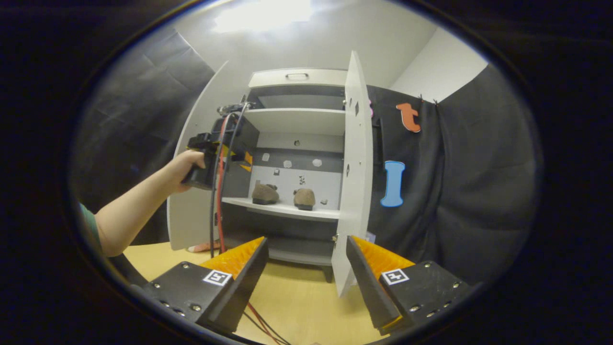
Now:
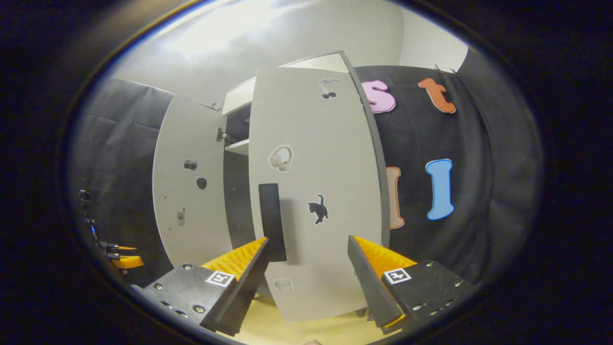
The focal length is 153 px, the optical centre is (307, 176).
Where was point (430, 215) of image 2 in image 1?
[383, 202]
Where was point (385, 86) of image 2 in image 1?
[370, 101]
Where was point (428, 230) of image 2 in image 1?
[379, 214]
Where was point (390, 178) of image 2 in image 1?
hidden
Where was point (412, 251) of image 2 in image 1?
hidden
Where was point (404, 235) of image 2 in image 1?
hidden
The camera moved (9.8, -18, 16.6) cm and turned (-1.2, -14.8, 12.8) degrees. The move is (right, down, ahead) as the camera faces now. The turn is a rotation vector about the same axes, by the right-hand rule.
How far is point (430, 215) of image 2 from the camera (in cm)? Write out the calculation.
In image 1: (383, 202)
Lens distortion: too large to triangulate
Depth by eye ~ 53.7 cm
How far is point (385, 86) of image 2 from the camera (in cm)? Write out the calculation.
In image 1: (370, 101)
Lens distortion: too large to triangulate
Depth by eye ~ 60.6 cm
